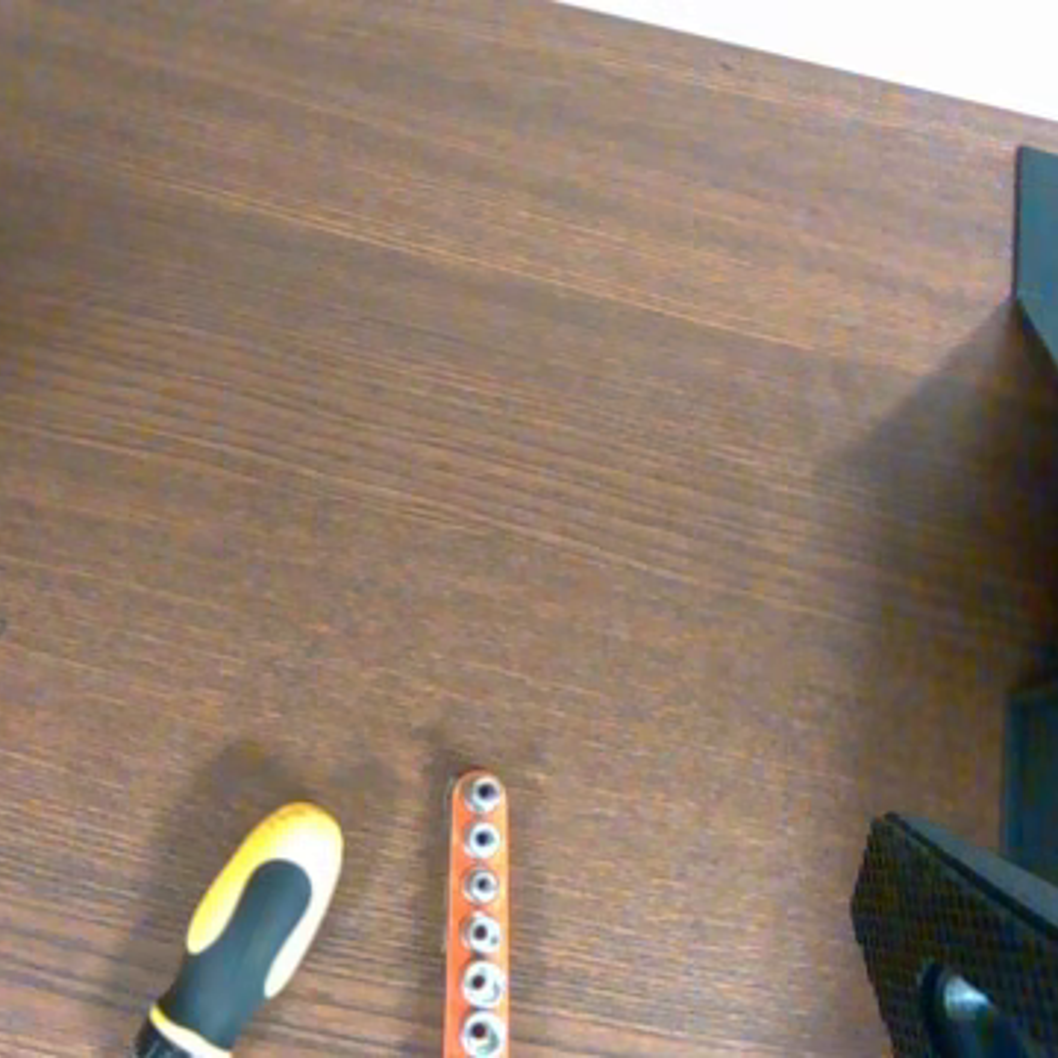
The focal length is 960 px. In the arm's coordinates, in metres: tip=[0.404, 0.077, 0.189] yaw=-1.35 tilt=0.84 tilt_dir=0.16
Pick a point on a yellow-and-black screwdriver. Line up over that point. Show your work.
Yellow-and-black screwdriver: at (257, 915)
Where the gripper would land: (362, 895)
Error right in the image ≈ -0.028 m
Error up in the image ≈ -0.005 m
Image right, in the arm's axes = (cos(yaw), sin(yaw)) = (cos(-1.35), sin(-1.35)) = (0.219, -0.976)
Image up, in the arm's axes = (-sin(yaw), cos(yaw)) = (0.976, 0.219)
Move = error right × image right + error up × image up = -0.028 × (0.219, -0.976) + (-0.005) × (0.976, 0.219) = (-0.011, 0.026) m
Goal = tip + move = (0.404, 0.077) + (-0.011, 0.026) = (0.393, 0.103) m
Length of the move = √((-0.011)² + 0.026²) = 0.028 m
Lined up already (within 0.02 m)? 0.028 ≥ 0.02, so no
